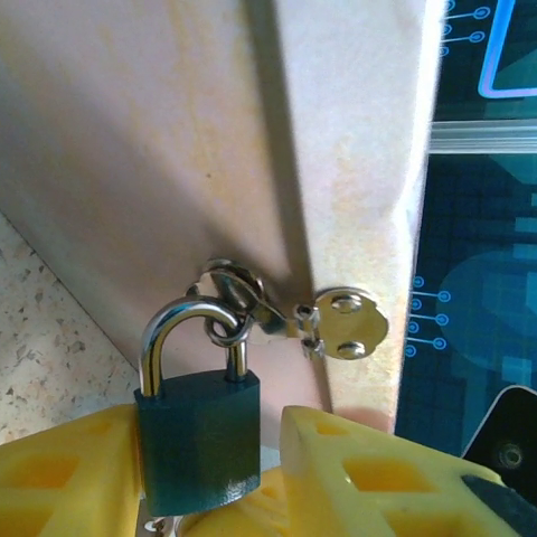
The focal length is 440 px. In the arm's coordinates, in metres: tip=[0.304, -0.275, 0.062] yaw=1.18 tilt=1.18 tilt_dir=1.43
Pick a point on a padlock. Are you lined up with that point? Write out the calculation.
Padlock: at (196, 436)
Going straight down, the gripper lands at: (212, 427)
Gap right in the picture ≈ -0.010 m
Gap up in the picture ≈ 0.003 m
Picture right, in the arm's axes = (cos(yaw), sin(yaw)) = (cos(1.18), sin(1.18)) = (0.381, 0.925)
Picture up, in the arm's axes = (-sin(yaw), cos(yaw)) = (-0.925, 0.381)
Move = gap right × picture right + gap up × picture up = -0.010 × (0.381, 0.925) + 0.003 × (-0.925, 0.381) = (-0.007, -0.008) m
New position = tip + move = (0.304, -0.275) + (-0.007, -0.008) = (0.297, -0.283) m
Length of the move = √((-0.007)² + (-0.008)²) = 0.011 m
Lined up (within 0.02 m)? 0.011 < 0.02, so yes
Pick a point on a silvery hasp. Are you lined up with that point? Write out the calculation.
Silvery hasp: at (341, 322)
Going straight down, the gripper lands at: (212, 427)
Gap right in the picture ≈ -0.003 m
Gap up in the picture ≈ 0.028 m
Picture right, in the arm's axes = (cos(yaw), sin(yaw)) = (cos(1.18), sin(1.18)) = (0.381, 0.925)
Picture up, in the arm's axes = (-sin(yaw), cos(yaw)) = (-0.925, 0.381)
Move = gap right × picture right + gap up × picture up = -0.003 × (0.381, 0.925) + 0.028 × (-0.925, 0.381) = (-0.027, 0.008) m
New position = tip + move = (0.304, -0.275) + (-0.027, 0.008) = (0.277, -0.267) m
Length of the move = √((-0.027)² + 0.008²) = 0.028 m
Lined up (within 0.02 m)? 0.028 ≥ 0.02, so no
